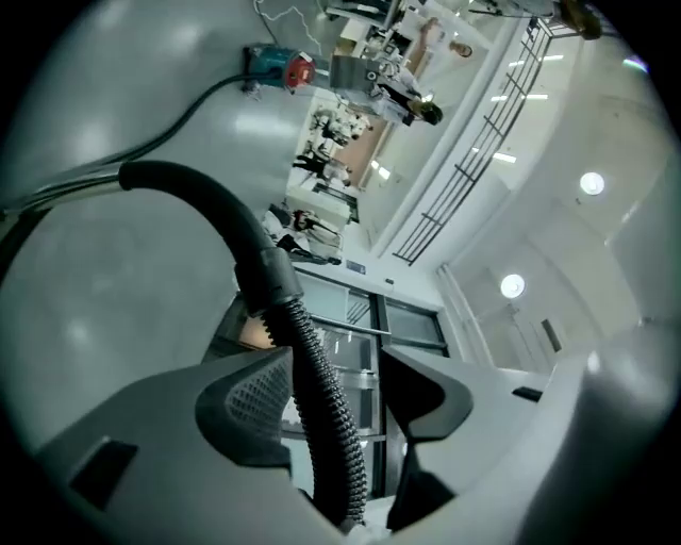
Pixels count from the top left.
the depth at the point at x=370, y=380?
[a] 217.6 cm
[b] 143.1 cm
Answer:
[a] 217.6 cm
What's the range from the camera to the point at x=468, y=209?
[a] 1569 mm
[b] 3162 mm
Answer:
[b] 3162 mm
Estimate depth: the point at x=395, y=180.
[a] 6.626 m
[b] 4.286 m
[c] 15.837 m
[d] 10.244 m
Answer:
[b] 4.286 m
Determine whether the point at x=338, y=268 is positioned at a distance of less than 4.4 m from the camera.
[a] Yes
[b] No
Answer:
[a] Yes
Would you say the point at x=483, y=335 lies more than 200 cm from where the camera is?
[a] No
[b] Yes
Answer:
[b] Yes
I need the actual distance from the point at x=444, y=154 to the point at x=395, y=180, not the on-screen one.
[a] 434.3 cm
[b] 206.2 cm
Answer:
[b] 206.2 cm
